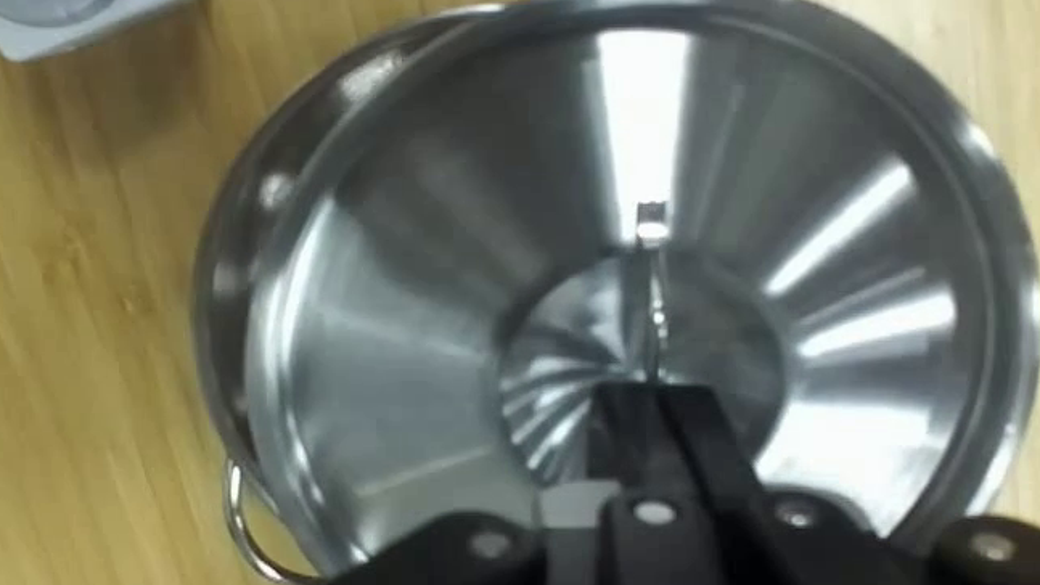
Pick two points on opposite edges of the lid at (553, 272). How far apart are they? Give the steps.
Real size ≈ 14.4 cm
Edges: (196, 292), (1033, 246)
Apparent size = sqrt((1033 - 196)^2 + (292 - 246)^2) = 838 px
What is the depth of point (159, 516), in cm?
29.8
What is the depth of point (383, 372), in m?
0.181
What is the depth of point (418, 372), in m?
0.180
